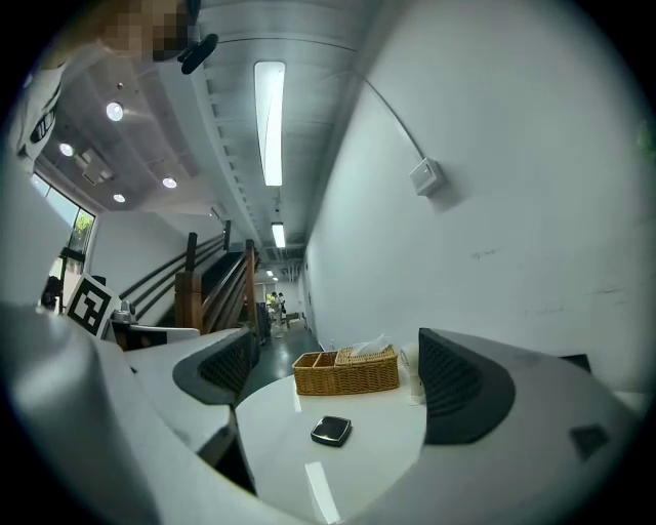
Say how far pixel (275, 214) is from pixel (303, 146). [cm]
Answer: 172.7 cm
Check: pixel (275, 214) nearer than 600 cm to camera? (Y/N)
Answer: Y
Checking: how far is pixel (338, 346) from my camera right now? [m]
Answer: 1.629 m
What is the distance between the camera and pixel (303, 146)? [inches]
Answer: 61.4 in
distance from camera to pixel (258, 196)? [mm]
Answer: 2344 mm
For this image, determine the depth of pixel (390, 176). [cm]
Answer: 62.7 cm
